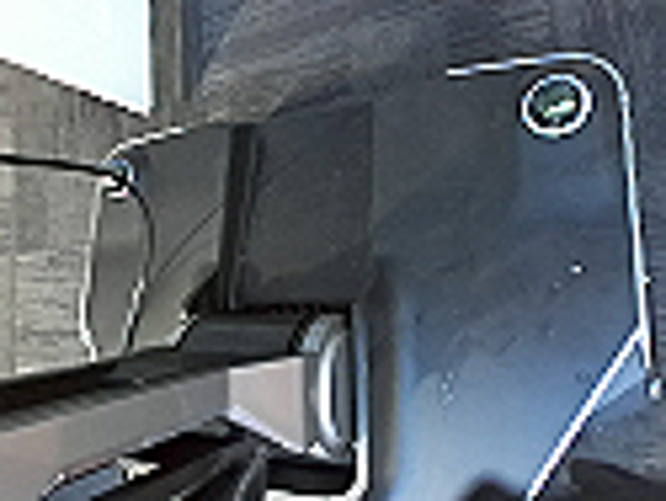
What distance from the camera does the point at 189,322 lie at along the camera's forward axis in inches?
18.24

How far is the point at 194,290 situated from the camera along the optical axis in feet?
1.824

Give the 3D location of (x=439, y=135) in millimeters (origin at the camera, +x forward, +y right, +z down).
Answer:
(464, 107, -114)

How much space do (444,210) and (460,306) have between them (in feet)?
0.305

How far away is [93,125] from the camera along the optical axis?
1.075 m

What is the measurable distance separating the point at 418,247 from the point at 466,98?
15.6 cm

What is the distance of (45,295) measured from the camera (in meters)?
1.121

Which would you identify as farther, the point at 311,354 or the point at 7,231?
the point at 7,231

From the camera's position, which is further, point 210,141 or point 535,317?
point 210,141

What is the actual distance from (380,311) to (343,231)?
0.112 meters

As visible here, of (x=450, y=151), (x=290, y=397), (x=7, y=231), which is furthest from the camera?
(x=7, y=231)

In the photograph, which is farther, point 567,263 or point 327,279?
point 327,279

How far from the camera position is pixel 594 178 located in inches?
15.56

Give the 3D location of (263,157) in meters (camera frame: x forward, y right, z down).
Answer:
(0.604, -0.089, -0.121)

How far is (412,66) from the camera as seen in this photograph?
768mm

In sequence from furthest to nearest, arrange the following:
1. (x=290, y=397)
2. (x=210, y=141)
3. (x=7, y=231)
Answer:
(x=7, y=231) > (x=210, y=141) > (x=290, y=397)

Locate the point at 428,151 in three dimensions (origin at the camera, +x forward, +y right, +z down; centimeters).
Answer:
(46.6, 9.7, -9.9)

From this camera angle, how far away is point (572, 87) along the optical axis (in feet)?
1.318

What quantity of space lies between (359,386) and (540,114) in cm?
29.3

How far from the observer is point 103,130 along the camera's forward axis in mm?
1059

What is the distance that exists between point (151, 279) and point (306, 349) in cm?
29.3

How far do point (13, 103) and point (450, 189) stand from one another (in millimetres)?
1236

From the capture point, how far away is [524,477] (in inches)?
14.86
